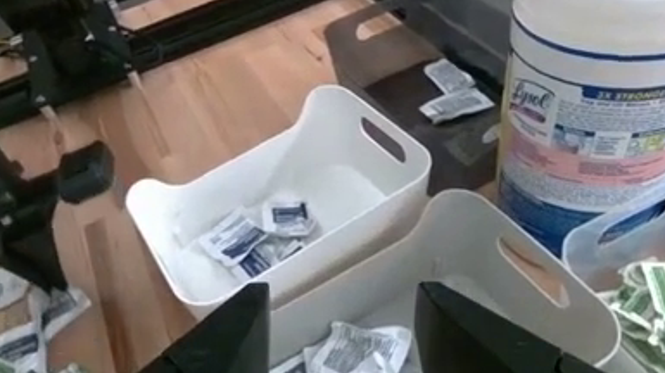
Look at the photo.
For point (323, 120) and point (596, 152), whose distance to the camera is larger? Point (323, 120) is the farther one.
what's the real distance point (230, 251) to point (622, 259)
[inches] 11.0 inches
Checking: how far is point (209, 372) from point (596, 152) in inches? approx 11.8 inches
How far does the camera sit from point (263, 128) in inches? Approximately 22.3 inches.
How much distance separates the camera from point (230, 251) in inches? Approximately 17.4 inches.
